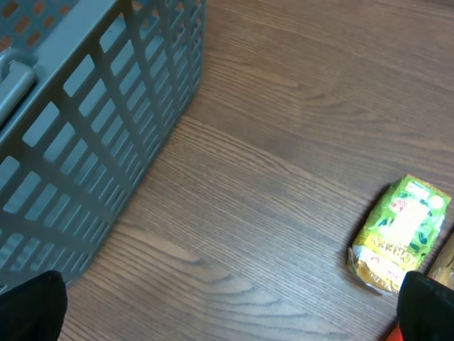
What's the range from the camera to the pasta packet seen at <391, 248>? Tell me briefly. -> The pasta packet seen at <391, 248> sits 345 millimeters from the camera.
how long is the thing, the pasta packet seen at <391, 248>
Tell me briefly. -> Along its longest axis, the pasta packet seen at <391, 248> measures 136 millimeters.
